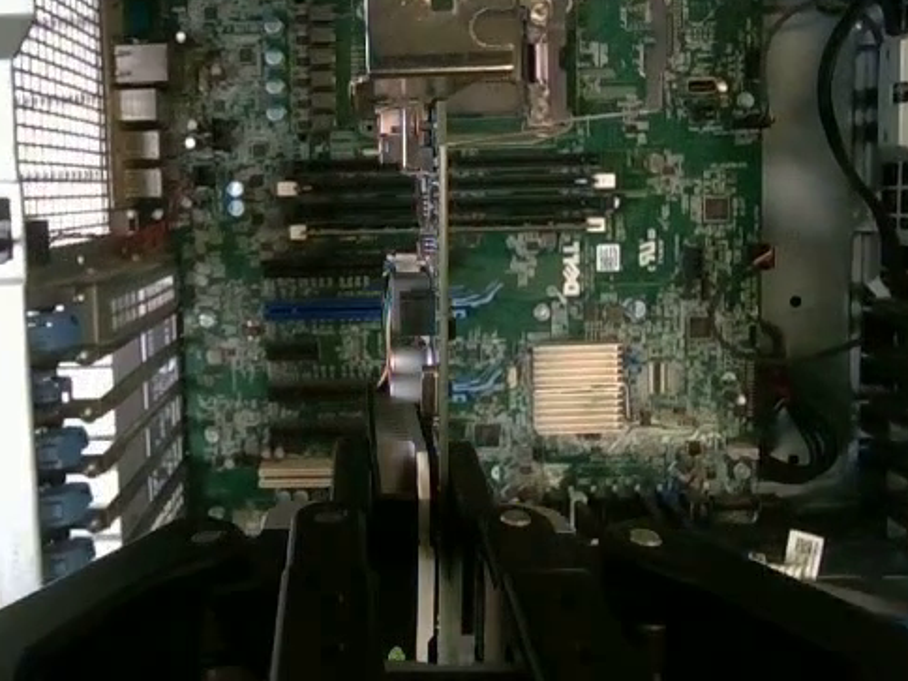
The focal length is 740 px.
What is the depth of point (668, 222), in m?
0.355
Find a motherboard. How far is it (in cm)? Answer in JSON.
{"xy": [302, 6], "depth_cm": 35.5}
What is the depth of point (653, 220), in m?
0.355
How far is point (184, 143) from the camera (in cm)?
35.1
